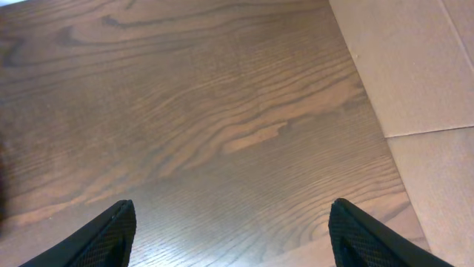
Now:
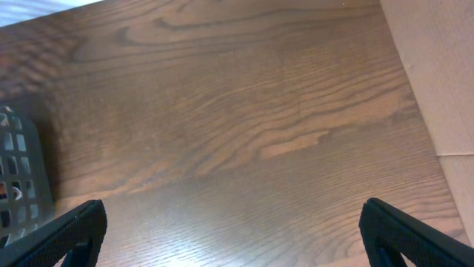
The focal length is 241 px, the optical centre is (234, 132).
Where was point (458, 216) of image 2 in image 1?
[404, 190]
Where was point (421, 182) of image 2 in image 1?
[373, 164]
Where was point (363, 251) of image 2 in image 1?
[326, 233]
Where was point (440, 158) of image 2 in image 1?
[387, 139]
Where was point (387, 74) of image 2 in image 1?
[338, 64]
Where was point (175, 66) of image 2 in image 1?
[128, 66]
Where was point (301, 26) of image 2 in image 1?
[254, 20]
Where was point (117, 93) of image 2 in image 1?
[66, 97]
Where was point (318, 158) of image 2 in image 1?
[279, 149]
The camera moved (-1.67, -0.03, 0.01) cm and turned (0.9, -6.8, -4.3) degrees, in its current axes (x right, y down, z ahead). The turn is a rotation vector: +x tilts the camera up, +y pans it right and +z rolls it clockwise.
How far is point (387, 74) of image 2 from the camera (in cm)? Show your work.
Match in image 1: (338, 64)
Lens distortion: small
Without the rotation = (338, 64) rotated by (-0.9, 6.8, 4.3) degrees = (378, 73)
Parallax in x = 378 − 387 = -9 px, too small to triangulate
Depth by eye ≈ 39.8 cm
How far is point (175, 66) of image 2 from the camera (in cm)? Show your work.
Match in image 1: (128, 66)
Lens distortion: small
Without the rotation = (128, 66) rotated by (-0.9, 6.8, 4.3) degrees = (166, 66)
Parallax in x = 166 − 175 = -9 px, too small to triangulate
Depth by eye ≈ 41.6 cm
